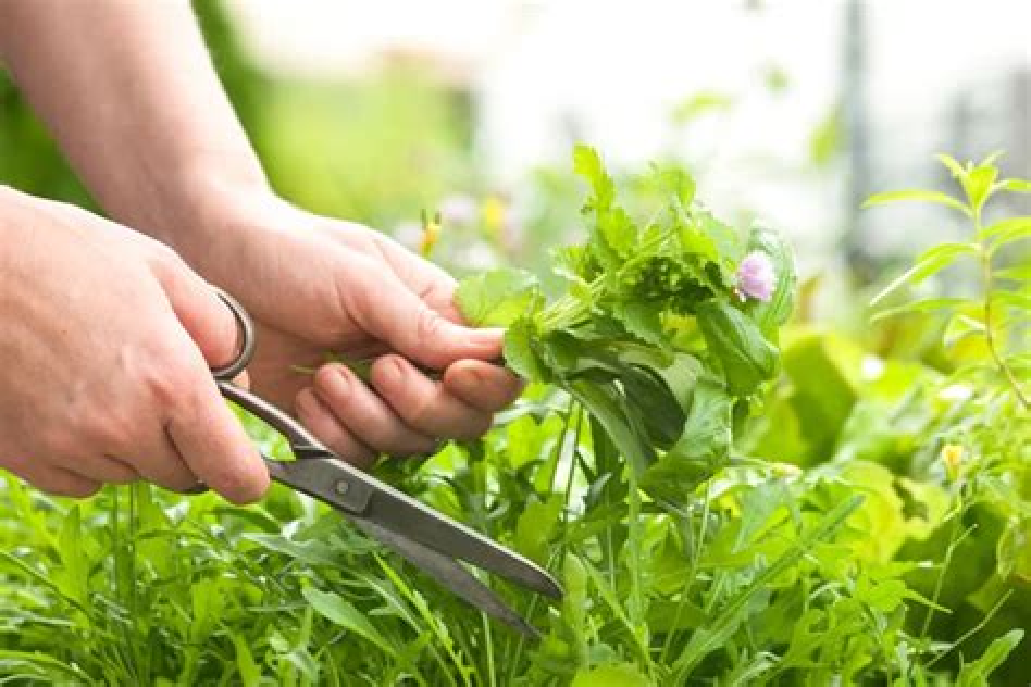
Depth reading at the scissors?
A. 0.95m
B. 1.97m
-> A. 0.95m
